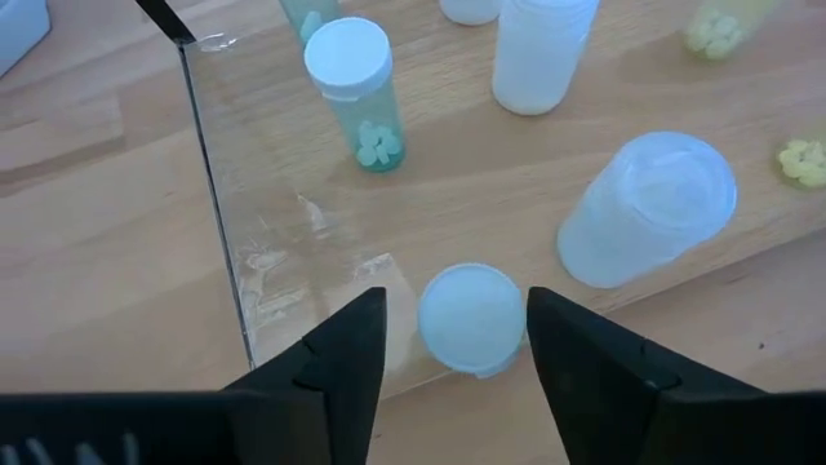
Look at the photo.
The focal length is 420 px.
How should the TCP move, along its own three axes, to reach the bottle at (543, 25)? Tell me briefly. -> Go 3.2cm right, 7.4cm up and 5.8cm forward.
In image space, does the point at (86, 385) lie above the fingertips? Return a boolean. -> False.
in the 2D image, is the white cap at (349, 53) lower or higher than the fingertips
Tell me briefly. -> In the 2D image, the white cap at (349, 53) appears higher than the fingertips.
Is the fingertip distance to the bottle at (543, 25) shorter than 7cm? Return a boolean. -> false
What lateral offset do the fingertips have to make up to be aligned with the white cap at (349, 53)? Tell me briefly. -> 3.1cm left, approximately.
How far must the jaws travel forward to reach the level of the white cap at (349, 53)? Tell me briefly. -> 4.1cm in the pointing direction.
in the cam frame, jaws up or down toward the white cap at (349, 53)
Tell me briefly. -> Direction: up.
